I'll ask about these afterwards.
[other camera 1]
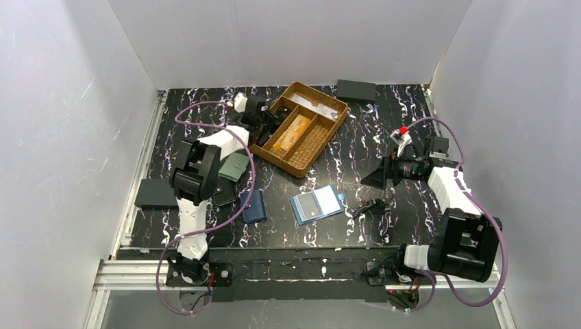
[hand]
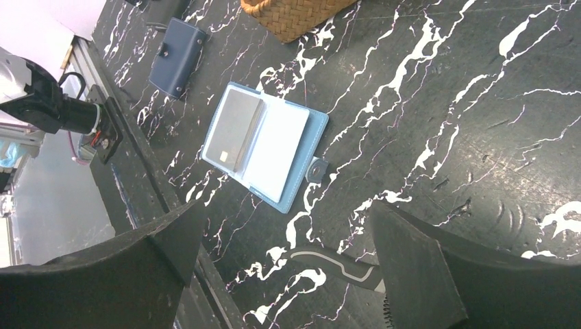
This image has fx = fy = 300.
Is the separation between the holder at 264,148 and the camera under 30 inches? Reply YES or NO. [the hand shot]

YES

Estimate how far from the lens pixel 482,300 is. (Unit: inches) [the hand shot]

2.5

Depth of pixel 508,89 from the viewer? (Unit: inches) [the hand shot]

8.1

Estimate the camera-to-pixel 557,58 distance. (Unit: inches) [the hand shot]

7.5

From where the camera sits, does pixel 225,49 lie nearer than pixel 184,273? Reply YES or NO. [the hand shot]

NO

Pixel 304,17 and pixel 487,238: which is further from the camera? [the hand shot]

pixel 304,17

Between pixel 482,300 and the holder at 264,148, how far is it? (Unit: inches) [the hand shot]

10.3

